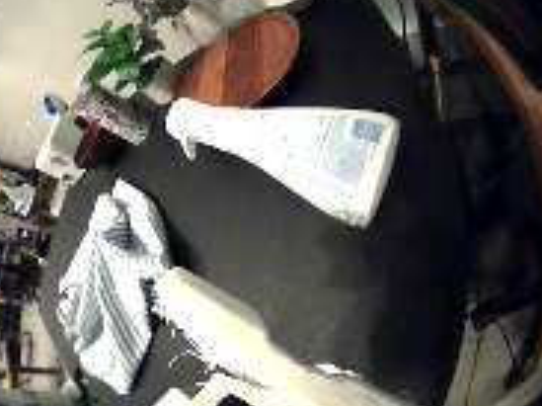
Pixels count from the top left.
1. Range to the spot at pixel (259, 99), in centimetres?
27.4 cm.
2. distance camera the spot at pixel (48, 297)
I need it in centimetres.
48.8 cm.
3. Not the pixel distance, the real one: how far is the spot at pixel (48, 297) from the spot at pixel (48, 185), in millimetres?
1062 mm.
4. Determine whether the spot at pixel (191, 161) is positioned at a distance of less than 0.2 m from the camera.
No.
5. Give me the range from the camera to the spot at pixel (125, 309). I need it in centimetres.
26.7 cm.
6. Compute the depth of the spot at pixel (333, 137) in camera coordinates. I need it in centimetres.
18.7 cm.
